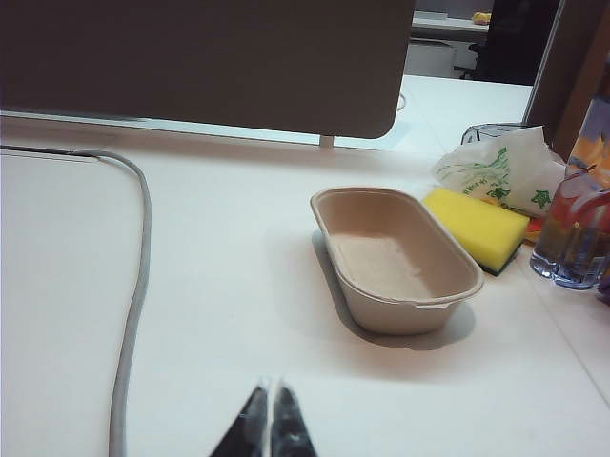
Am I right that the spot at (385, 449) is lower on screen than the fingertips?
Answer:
yes
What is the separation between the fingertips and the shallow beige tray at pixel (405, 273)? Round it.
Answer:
13 inches
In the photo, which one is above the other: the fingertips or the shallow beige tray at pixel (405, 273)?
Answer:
the shallow beige tray at pixel (405, 273)
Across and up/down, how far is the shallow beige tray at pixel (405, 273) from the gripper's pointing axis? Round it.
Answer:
right: 4 inches / down: 7 inches
